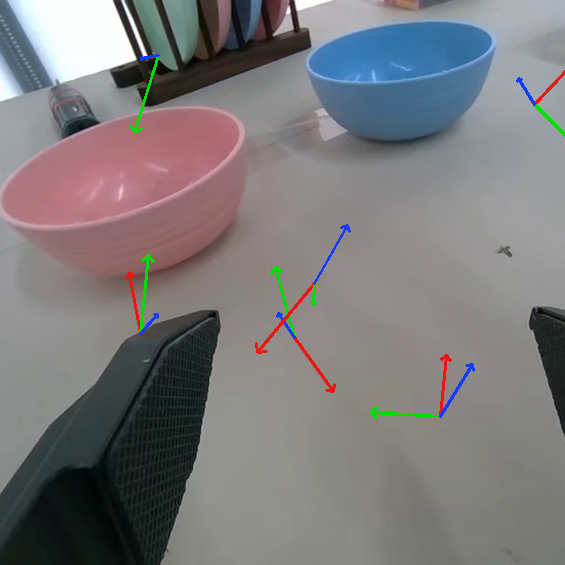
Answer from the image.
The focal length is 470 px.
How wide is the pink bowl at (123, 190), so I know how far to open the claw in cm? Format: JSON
{"answer_cm": 12.3}
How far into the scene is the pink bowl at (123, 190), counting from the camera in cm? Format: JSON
{"answer_cm": 33.2}
